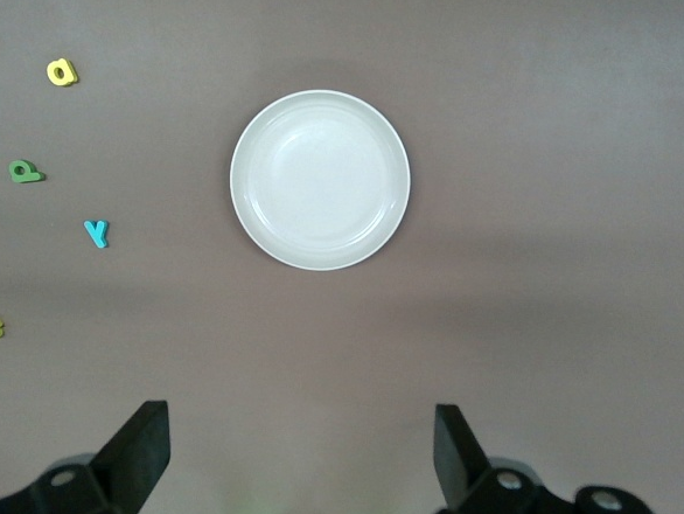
(1) How far would I have to move to get from pixel 678,193 to the beige plate at 320,179 in a straight line, in metres? Tell me briefly.
Solution: A straight line from pixel 678,193 to the beige plate at 320,179 would be 0.422 m long.
(2) Find the depth of the beige plate at 320,179. (in metres) Tell me briefly.
Solution: From the viewpoint of this photo, the beige plate at 320,179 is 0.514 m away.
(3) For this image, determine the depth of pixel 315,297. (in metres) Tell me briefly.
Solution: The depth of pixel 315,297 is 0.555 m.
(4) Determine the distance from pixel 315,297 to pixel 302,286. (in metres) Tell me briefly.
Solution: Pixel 315,297 and pixel 302,286 are 0.021 m apart.
(5) What depth does the camera see pixel 348,287 at, in metres? Tell me briefly.
Solution: Relative to the camera, pixel 348,287 sits at a depth of 0.553 m.
(6) Between pixel 69,300 and pixel 55,263, what's the distance, in metres? Tell me briefly.
Solution: The vector from pixel 69,300 to pixel 55,263 has a length of 0.049 m.
(7) how far away is pixel 55,263 from the camera in this shot
(in metres) Tell me briefly.
Solution: From the lens, pixel 55,263 is about 0.536 m away.
(8) Estimate the camera's range to pixel 239,176. (in metres) Tell me briefly.
Solution: Measured from the camera, pixel 239,176 is 0.497 m away.
